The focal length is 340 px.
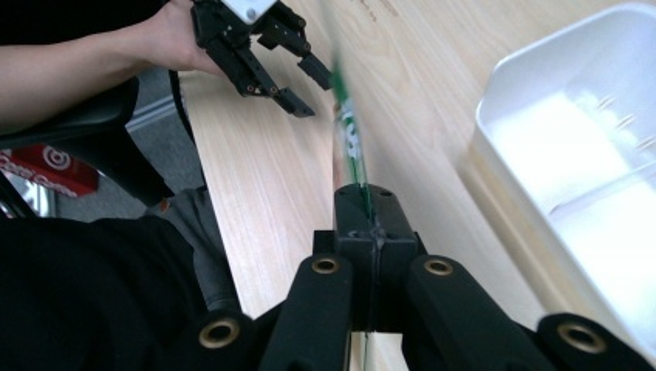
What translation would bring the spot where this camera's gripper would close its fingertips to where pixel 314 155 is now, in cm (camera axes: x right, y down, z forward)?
(-2.3, -3.9, 25.4)

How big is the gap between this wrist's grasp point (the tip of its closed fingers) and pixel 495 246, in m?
0.24

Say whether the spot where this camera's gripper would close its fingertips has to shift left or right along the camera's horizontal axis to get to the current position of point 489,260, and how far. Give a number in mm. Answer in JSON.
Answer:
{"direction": "right", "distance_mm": 133}

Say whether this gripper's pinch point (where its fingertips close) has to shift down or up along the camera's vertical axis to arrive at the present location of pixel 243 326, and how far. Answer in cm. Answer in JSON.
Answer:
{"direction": "down", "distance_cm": 1.8}

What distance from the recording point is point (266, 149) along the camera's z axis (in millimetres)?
381

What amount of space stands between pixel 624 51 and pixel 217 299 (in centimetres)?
46.1

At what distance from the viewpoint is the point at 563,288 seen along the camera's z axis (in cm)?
27.6

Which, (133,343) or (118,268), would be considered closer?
(133,343)

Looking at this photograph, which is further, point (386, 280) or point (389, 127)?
point (389, 127)

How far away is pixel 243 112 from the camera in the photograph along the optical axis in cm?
40.7

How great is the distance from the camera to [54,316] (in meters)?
0.29

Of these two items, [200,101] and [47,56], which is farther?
[200,101]

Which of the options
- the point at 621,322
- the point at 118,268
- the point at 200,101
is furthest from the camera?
the point at 200,101

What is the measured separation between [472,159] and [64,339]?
0.40m

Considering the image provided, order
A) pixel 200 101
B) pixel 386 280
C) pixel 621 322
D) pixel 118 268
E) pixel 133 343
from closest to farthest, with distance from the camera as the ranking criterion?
pixel 386 280 < pixel 621 322 < pixel 133 343 < pixel 118 268 < pixel 200 101

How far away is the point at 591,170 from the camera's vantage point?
0.30m

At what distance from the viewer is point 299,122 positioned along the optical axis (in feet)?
1.26

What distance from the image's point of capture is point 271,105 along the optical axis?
40.2cm

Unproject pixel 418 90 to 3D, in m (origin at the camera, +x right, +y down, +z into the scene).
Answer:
(0.100, -0.105, 0.371)

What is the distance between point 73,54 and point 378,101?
318 mm

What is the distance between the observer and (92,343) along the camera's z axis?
0.978 ft

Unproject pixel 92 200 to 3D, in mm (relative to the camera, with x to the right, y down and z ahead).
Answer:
(-869, 55, 1233)

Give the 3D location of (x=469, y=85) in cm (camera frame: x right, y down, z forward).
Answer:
(15.3, -10.7, 36.0)

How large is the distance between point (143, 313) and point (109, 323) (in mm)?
33

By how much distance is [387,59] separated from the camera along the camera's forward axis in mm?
395

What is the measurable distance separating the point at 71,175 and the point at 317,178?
1186mm

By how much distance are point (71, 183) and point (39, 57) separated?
1.01m
